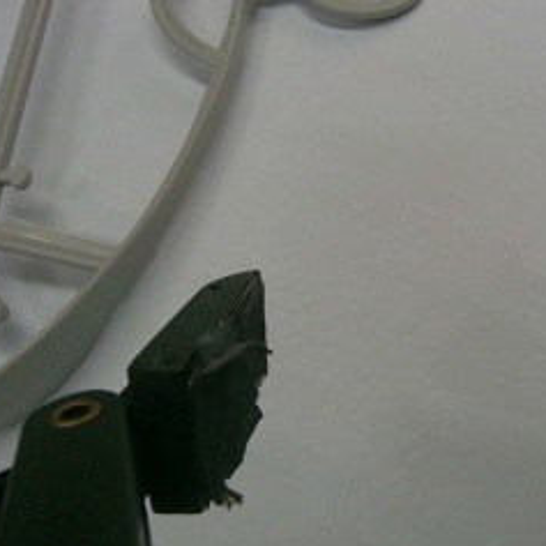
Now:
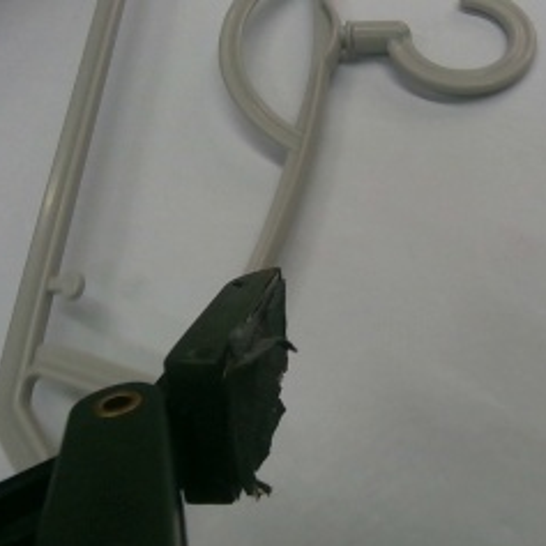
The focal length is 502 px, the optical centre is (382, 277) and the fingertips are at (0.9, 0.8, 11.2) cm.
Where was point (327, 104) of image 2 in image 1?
[248, 35]
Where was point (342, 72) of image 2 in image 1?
[261, 12]
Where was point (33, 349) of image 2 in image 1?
out of view
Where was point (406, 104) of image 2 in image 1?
[318, 33]
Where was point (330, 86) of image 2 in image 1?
[251, 21]
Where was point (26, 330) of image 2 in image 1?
out of view
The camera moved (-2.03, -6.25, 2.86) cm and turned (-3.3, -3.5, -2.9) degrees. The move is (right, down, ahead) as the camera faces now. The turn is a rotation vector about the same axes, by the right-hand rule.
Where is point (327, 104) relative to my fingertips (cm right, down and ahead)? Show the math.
Match in image 1: (248, 35)
Lens distortion: small
With the camera's turn undone = (248, 35) rotated by (3.3, 3.5, 2.9) degrees = (290, -4)
Parallax in y = -4 - 104 = -108 px
Pixels from centre = -4 - 277 = -281 px
Depth = (focal length * move down - pixels from centre * move ahead) / parallax = (502 * (-6.25) - (-281) * 2.86) / (-108) = (-3137.5 - (-803.66)) / (-108) = -2333.84 / (-108) = 21.6 cm
Right of the camera = (x - centre x) * depth / focal length = (327 - 382) * 21.6 / 502 = -2.4 cm
Down from the camera = (y - centre y) * depth / focal length = (104 - 277) * 21.6 / 502 = -7.4 cm
From the fingertips = (right, down, depth) - fingertips = (-2.4, -7.4, 21.6) - (0.9, 0.8, 11.2) = (-3.3, -8.2, 10.4) cm
Is that point where the fingertips would close? no
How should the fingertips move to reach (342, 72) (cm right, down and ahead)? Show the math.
Match in image 1: (261, 12)
Lens distortion: small
With the camera's turn undone = (261, 12) rotated by (3.3, 3.5, 2.9) degrees = (304, -28)
Parallax in y = -28 - 72 = -100 px
Pixels from centre = -28 - 277 = -305 px
Depth = (focal length * move down - pixels from centre * move ahead) / parallax = (502 * (-6.25) - (-305) * 2.86) / (-100) = (-3137.5 - (-872.3)) / (-100) = -2265.2 / (-100) = 22.7 cm
Right of the camera = (x - centre x) * depth / focal length = (342 - 382) * 22.7 / 502 = -1.8 cm
Down from the camera = (y - centre y) * depth / focal length = (72 - 277) * 22.7 / 502 = -9.3 cm
From the fingertips = (right, down, depth) - fingertips = (-1.8, -9.3, 22.7) - (0.9, 0.8, 11.2) = (-2.7, -10.1, 11.5) cm
Is that point where the fingertips would close? no
